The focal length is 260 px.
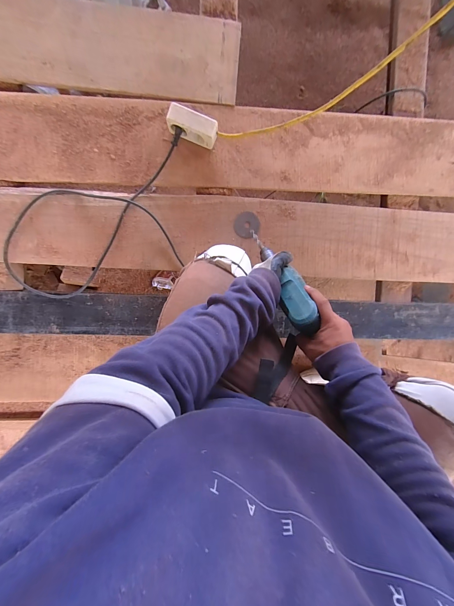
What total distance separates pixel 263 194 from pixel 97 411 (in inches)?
62.12

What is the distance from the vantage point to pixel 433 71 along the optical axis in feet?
5.709

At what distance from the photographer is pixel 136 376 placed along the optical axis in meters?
0.275

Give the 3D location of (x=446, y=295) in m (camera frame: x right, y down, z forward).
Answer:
(1.289, -0.045, 1.546)

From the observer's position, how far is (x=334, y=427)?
406mm

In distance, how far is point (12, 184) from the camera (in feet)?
1.991

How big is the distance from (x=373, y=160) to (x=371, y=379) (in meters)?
0.590

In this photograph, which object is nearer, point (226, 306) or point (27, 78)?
point (226, 306)

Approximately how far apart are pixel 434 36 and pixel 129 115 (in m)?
2.232

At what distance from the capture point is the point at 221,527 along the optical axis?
0.156 m

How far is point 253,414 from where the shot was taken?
10.69 inches

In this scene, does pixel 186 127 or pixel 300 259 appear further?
pixel 300 259

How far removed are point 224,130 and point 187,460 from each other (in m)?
0.702

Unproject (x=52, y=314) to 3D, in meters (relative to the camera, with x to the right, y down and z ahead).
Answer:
(-0.412, 0.028, 0.620)

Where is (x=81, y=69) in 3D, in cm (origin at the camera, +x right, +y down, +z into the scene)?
(-34.1, -54.5, 61.5)

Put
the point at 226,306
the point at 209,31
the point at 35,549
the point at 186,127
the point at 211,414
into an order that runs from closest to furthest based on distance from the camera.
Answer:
the point at 35,549
the point at 211,414
the point at 226,306
the point at 186,127
the point at 209,31

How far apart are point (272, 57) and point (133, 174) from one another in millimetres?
1658

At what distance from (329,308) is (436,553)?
295 mm

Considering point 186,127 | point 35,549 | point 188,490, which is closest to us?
point 35,549

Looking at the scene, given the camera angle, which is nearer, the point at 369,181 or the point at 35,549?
the point at 35,549

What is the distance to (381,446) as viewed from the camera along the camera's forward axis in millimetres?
338

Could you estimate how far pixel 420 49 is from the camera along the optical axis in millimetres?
701

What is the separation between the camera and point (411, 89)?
70.0 centimetres
